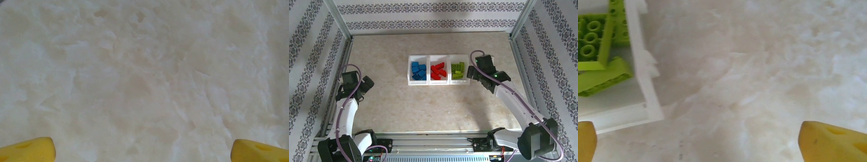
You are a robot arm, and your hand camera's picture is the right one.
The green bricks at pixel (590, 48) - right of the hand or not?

No

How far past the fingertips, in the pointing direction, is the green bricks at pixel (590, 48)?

13.6 centimetres

